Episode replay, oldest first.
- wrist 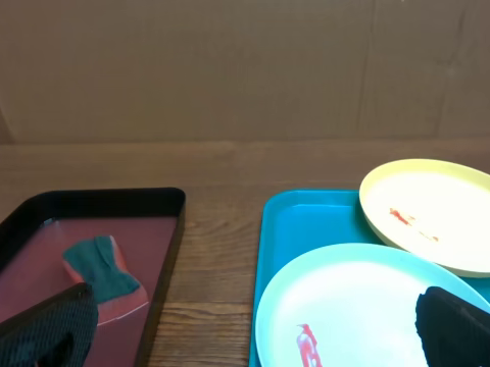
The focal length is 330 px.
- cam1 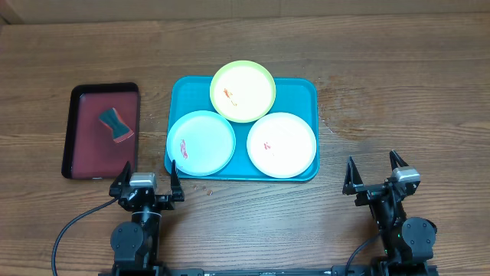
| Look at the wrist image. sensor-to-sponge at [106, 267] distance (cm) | 29.9 |
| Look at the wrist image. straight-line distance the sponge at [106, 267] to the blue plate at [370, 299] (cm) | 23.5 |
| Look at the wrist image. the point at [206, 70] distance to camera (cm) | 57.0 |
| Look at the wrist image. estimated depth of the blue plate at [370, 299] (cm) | 28.3 |
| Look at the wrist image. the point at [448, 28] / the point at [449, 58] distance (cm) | 4.7 |
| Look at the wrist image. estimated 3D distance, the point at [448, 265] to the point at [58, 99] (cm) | 65.9 |
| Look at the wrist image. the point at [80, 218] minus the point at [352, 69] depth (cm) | -14.2 |
